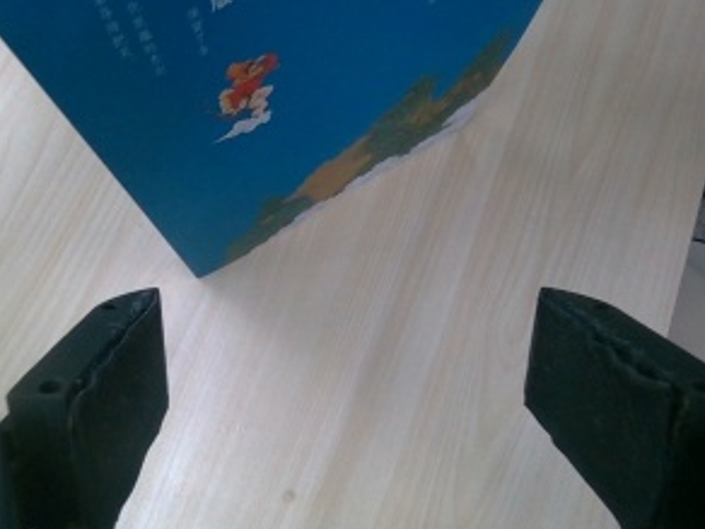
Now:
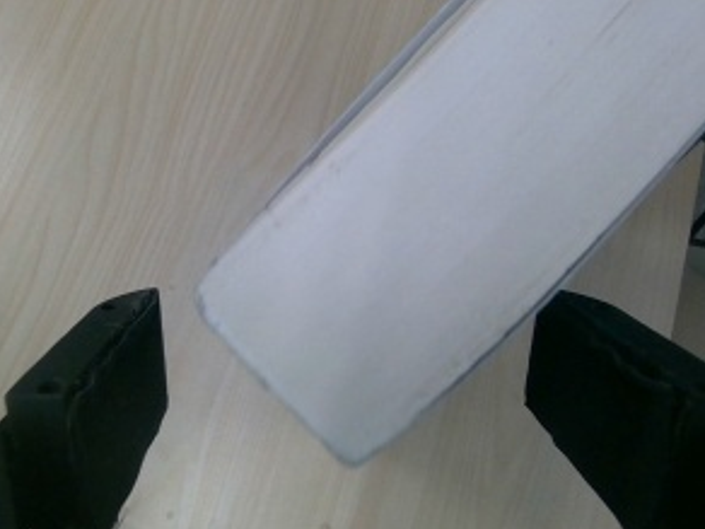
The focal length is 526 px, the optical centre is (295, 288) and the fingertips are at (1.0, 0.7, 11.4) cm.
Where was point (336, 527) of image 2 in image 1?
[301, 494]
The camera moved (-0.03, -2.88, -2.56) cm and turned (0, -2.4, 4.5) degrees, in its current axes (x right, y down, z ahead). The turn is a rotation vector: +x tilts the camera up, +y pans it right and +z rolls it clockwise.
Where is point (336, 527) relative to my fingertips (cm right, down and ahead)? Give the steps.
In image 1: (301, 494)
Lens distortion: small
Without the rotation = (301, 494) rotated by (0, 2.4, -4.5) degrees = (339, 492)
Shift in y = 492 − 527 = -35 px
Pixels from centre = 492 − 288 = 204 px
Depth = (focal length × move down − pixels from centre × move ahead) / shift = (526 × (-2.88) − 204 × (-2.56)) / (-35) = (-1514.88 − (-522.24)) / (-35) = -992.64 / (-35) = 28.4 cm
Right of the camera = (x − centre x) × depth / focal length = (336 − 295) × 28.4 / 526 = 2.2 cm
Down from the camera = (y − centre y) × depth / focal length = (527 − 288) × 28.4 / 526 = 12.9 cm
From the fingertips = (right, down, depth) − fingertips = (2.2, 12.9, 28.4) − (1.0, 0.7, 11.4) = (1.2, 12.2, 17.0) cm
Would closing now pinch that exact spot? no
